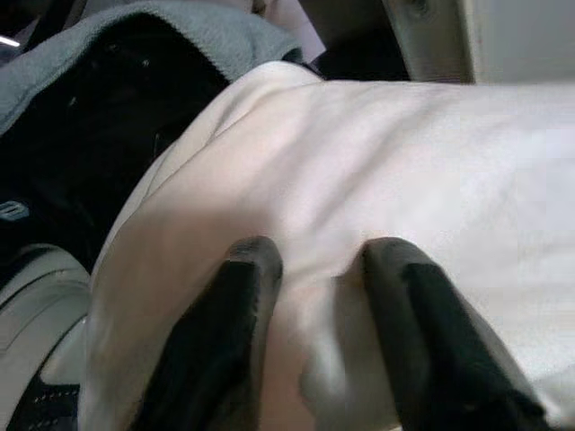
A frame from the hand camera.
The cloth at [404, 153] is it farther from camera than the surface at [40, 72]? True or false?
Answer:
False.
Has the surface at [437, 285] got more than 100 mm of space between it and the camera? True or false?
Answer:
False.
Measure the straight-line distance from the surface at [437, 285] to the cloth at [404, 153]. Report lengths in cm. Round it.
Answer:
Roughly 6 cm.
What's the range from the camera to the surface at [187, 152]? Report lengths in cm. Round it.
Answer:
Roughly 16 cm.
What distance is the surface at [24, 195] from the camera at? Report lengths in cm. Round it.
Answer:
Roughly 21 cm.
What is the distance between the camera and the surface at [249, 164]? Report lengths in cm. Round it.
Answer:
Roughly 14 cm.
